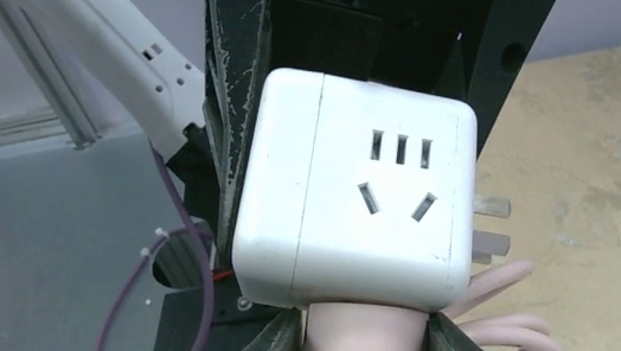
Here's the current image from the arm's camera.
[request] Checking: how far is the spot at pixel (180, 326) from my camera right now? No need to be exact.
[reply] 0.47 m, roughly.
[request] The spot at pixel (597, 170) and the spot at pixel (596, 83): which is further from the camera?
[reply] The spot at pixel (596, 83) sits farther back.
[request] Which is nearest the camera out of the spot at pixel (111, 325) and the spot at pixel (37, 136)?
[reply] Closer: the spot at pixel (111, 325)
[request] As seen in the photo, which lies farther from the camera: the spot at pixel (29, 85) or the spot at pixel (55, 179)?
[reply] I think the spot at pixel (29, 85).
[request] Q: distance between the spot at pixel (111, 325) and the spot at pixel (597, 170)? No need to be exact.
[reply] ~0.50 m
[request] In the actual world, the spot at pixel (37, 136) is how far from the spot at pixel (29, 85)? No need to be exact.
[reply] approx 0.13 m
